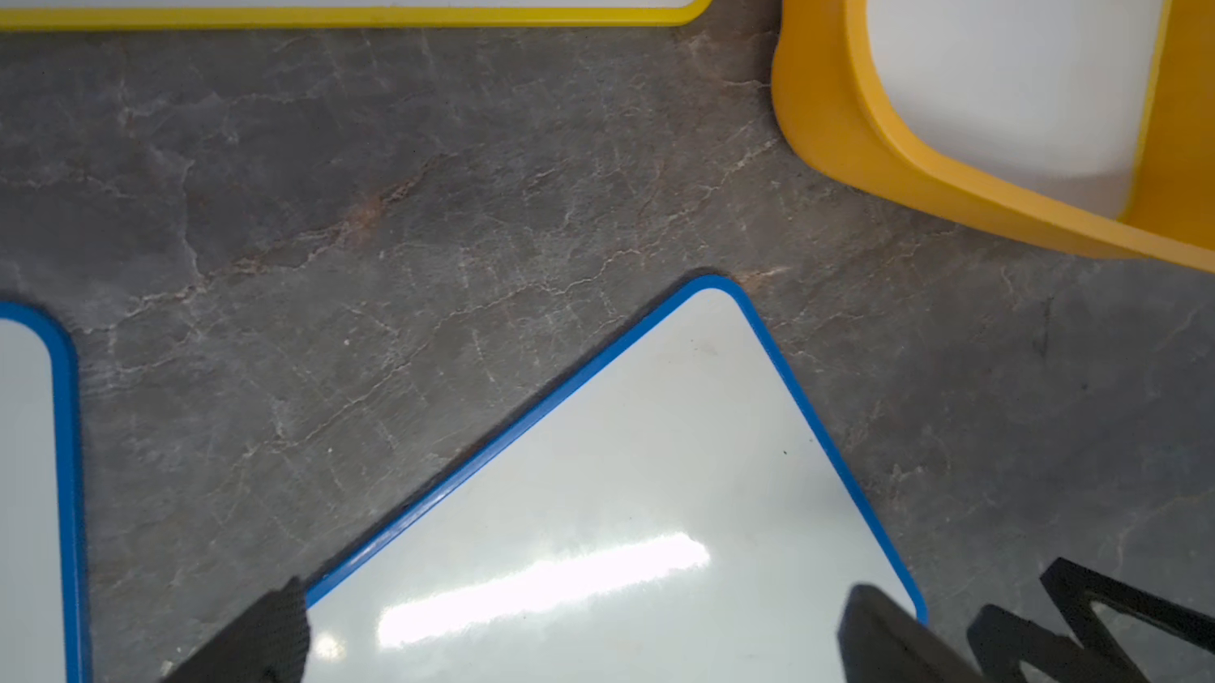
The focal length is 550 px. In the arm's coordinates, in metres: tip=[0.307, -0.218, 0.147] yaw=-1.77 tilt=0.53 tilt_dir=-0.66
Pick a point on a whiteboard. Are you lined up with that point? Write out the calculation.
Whiteboard: pixel (576, 638)
Spot straight below the gripper: (478, 444)
Error right in the image: about 0.042 m
Error up in the image: about -0.081 m
Image right, in the arm's axes = (cos(yaw), sin(yaw)) = (cos(-1.77), sin(-1.77)) = (-0.198, -0.980)
Image up, in the arm's axes = (-sin(yaw), cos(yaw)) = (0.980, -0.198)
Move = error right * image right + error up * image up = 0.042 * (-0.198, -0.980) + (-0.081) * (0.980, -0.198) = (-0.088, -0.025) m
Target = tip + move = (0.307, -0.218) + (-0.088, -0.025) = (0.219, -0.243) m
Length of the move = sqrt((-0.088)^2 + (-0.025)^2) = 0.091 m
Lined up (within 0.02 m)? 0.091 >= 0.02, so no
